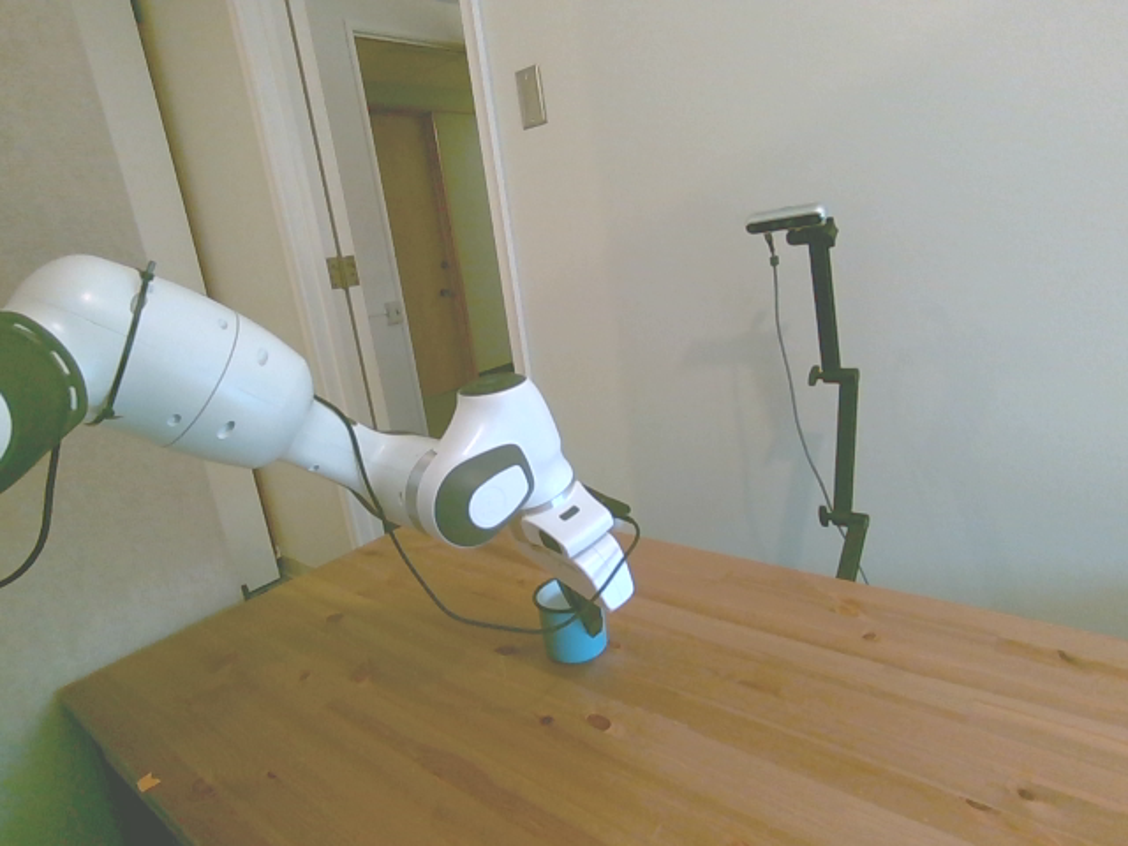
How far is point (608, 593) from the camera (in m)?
0.70
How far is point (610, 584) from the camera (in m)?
0.70
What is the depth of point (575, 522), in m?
0.70
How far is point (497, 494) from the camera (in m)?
0.64
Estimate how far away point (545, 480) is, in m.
0.70
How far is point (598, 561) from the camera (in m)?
0.69
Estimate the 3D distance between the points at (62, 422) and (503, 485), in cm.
34.7
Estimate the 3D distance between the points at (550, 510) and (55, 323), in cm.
44.2
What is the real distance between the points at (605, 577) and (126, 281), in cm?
47.6
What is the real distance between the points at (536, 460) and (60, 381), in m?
0.40
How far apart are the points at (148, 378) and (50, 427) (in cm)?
7.4
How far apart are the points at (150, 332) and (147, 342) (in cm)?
0.7
